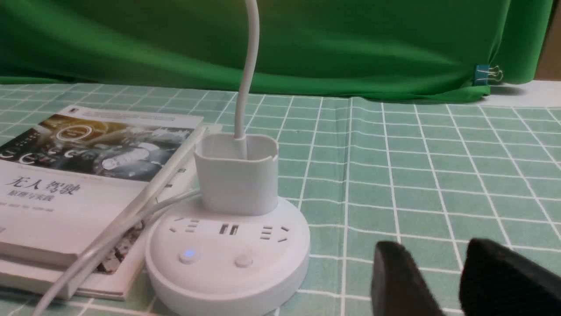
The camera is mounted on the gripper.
[INFO] the spot at (40, 260)/the spot at (259, 116) closer to camera: spot at (40, 260)
[INFO] line length the spot at (229, 45) to the spot at (259, 116) (cm): 14.7
[INFO] greater camera distance (the spot at (229, 45), the spot at (60, 163)): spot at (229, 45)
[INFO] nearer of the spot at (517, 48) and the spot at (286, 228): spot at (286, 228)
[INFO] the spot at (230, 19) camera depth (cm): 62.9
[INFO] the spot at (286, 228) to the spot at (230, 19) straight line (cm): 41.7
